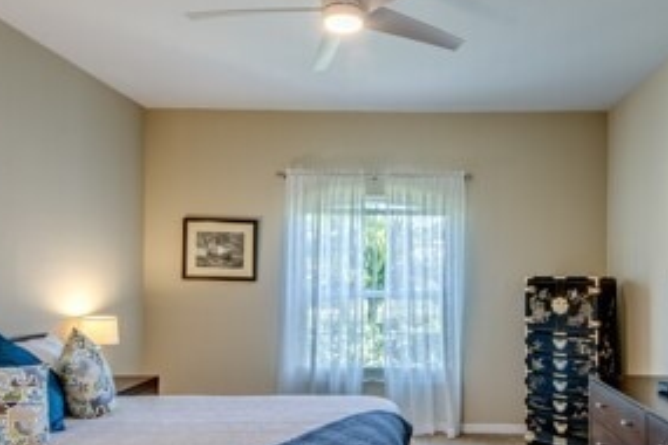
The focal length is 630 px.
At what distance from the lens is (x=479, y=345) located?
16.5ft

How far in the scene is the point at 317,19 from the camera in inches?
136

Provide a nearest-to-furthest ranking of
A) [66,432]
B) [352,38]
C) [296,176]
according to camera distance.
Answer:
[66,432] < [352,38] < [296,176]

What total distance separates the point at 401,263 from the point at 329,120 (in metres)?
1.34

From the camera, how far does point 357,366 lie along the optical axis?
5.07 m

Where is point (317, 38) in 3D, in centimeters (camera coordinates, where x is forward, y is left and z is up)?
(373, 7, 106)

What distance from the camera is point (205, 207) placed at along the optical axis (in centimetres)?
540

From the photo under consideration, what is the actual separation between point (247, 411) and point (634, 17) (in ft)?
9.44

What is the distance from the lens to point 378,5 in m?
2.67

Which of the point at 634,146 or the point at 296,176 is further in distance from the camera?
the point at 296,176

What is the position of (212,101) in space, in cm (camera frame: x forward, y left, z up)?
(521, 94, 95)

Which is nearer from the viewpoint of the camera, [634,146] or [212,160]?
[634,146]

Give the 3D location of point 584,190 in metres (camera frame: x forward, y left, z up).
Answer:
(5.01, -2.08, 0.26)

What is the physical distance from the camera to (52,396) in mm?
3076

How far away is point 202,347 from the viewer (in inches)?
210

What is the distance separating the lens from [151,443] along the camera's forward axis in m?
2.69

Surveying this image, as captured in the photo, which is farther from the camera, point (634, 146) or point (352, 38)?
point (634, 146)

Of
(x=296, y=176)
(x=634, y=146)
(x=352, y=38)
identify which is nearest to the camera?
(x=352, y=38)

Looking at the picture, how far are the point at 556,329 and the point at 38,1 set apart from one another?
3.84 metres

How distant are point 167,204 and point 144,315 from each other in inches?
36.7

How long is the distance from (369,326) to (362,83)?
1937mm

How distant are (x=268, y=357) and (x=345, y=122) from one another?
6.71ft

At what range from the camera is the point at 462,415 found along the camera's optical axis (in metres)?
5.02
